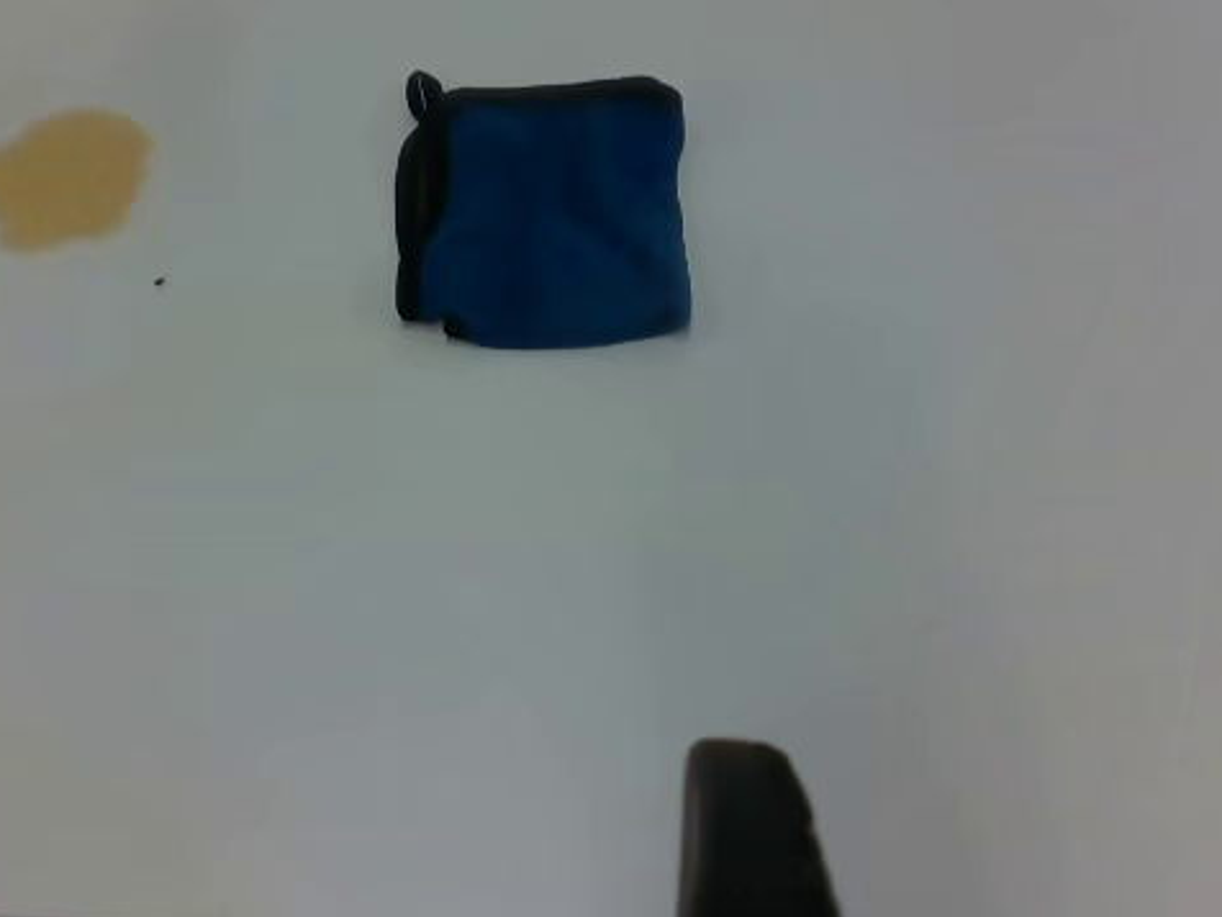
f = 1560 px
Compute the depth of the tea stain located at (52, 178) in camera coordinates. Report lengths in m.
About 0.640 metres.
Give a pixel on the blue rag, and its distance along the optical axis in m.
(548, 211), 0.594 metres
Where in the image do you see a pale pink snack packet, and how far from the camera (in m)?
I can't answer that: there isn't a pale pink snack packet in the photo.
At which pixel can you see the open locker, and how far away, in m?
I don't see the open locker anywhere in the frame.
